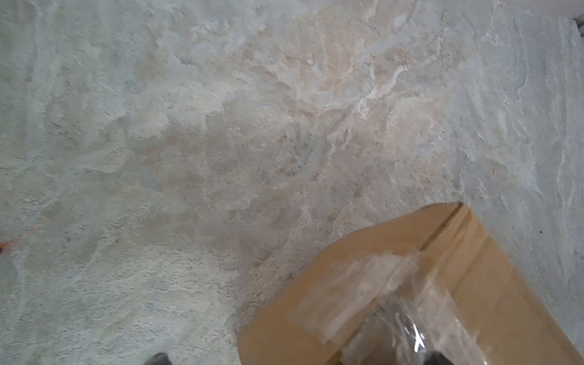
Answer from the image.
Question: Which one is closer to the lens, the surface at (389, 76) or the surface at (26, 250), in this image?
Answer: surface at (26, 250)

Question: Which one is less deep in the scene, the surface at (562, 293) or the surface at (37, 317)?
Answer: surface at (37, 317)

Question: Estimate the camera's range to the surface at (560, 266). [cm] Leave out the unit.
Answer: 35.7

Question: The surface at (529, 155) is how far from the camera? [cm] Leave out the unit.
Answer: 40.6

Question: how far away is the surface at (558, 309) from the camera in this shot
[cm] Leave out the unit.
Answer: 33.4

